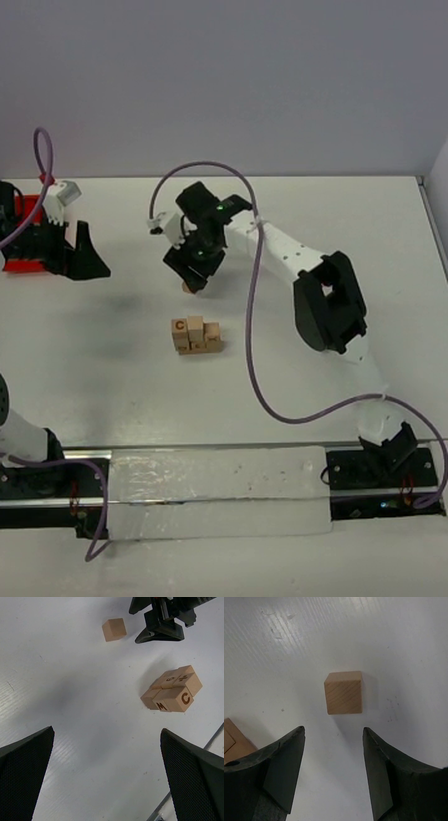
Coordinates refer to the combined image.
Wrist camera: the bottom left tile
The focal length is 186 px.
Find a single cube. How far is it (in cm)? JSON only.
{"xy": [114, 629], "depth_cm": 31.8}
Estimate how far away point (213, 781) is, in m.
0.068
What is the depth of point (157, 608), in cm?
20.9
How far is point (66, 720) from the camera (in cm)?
31.6
